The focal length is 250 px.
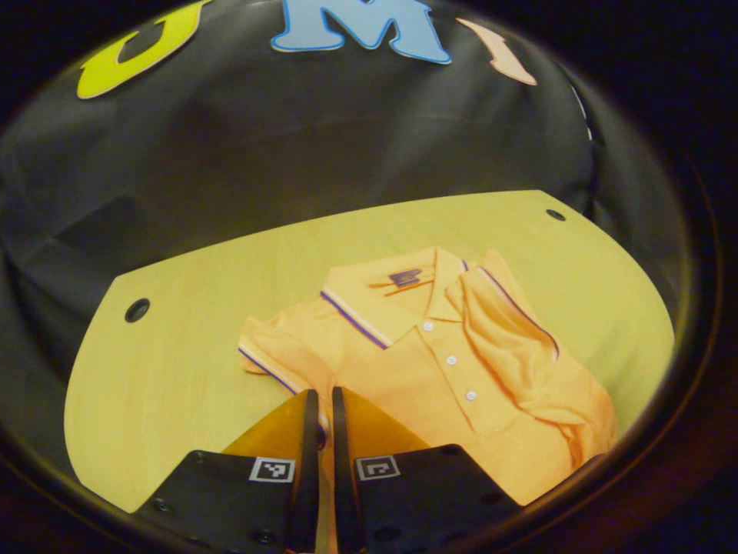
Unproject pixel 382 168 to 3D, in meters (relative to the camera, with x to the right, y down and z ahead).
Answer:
(0.034, -0.231, 0.426)

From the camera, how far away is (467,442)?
0.142m

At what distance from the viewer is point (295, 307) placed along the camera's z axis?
10.32 inches

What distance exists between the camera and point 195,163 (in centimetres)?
28.7

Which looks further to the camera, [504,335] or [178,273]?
[178,273]

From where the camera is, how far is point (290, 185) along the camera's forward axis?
38.5cm

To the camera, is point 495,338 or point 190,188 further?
point 190,188

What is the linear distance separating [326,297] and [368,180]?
288 millimetres

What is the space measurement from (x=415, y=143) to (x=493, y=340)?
40.8 cm

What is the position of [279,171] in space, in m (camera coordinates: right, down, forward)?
(-0.142, -0.206, 0.360)

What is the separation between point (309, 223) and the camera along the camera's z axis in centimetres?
42.9

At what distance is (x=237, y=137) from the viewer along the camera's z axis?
0.291 metres

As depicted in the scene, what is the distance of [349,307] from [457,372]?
0.133 meters

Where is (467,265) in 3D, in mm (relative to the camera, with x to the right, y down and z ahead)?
(130, -17, 305)

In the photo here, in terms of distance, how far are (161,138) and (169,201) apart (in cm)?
13.7

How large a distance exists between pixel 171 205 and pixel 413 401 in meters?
0.480

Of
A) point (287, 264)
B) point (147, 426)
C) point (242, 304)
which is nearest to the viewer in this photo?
point (147, 426)

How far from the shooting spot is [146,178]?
0.838 ft

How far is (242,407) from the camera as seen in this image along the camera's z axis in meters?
0.169

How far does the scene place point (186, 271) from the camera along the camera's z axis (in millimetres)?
327

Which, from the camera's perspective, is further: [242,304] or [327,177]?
[327,177]

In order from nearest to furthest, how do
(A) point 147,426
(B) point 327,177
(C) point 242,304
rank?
(A) point 147,426 → (C) point 242,304 → (B) point 327,177

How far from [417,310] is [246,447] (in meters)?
0.219
